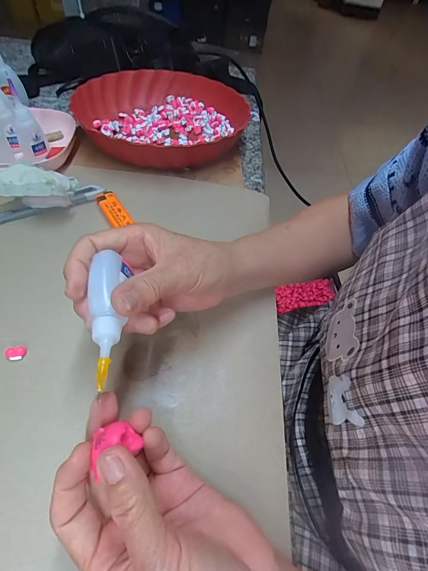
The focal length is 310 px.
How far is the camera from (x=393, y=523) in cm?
16.3

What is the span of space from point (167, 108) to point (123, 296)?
444 mm

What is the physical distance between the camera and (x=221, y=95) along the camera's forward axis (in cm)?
51.2

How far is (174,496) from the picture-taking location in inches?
7.48

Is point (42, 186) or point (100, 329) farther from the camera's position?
point (42, 186)

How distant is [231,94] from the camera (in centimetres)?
50.0

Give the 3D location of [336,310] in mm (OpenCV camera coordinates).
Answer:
(102, 21, 261)

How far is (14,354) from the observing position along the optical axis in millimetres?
254

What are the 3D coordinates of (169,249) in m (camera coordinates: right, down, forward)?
(-0.032, -0.026, 0.226)

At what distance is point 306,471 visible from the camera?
27.5cm

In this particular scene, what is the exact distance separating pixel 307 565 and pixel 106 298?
0.819ft

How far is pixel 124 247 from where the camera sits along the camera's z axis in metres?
0.224

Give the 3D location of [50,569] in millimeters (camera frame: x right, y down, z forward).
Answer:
(-97, 168, 185)

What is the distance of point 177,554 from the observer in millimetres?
143

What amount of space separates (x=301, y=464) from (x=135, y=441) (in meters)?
0.178

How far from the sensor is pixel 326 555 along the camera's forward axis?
237mm

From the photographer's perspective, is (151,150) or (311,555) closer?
(311,555)

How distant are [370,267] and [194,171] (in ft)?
0.909

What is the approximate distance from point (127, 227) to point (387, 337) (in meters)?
0.183

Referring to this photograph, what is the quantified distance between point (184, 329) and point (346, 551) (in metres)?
0.212

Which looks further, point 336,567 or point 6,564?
point 336,567

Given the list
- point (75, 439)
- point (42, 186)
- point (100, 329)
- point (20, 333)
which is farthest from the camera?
point (42, 186)

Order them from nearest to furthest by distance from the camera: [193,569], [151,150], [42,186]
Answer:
1. [193,569]
2. [42,186]
3. [151,150]
